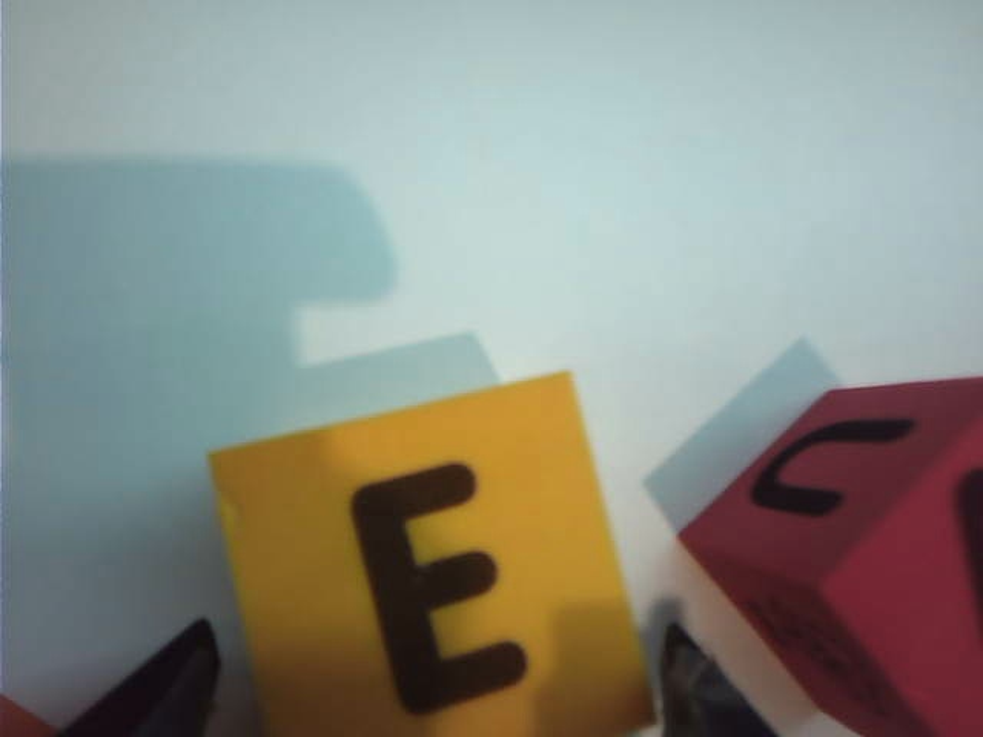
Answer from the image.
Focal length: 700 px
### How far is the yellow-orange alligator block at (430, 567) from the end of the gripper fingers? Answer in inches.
0.5 inches

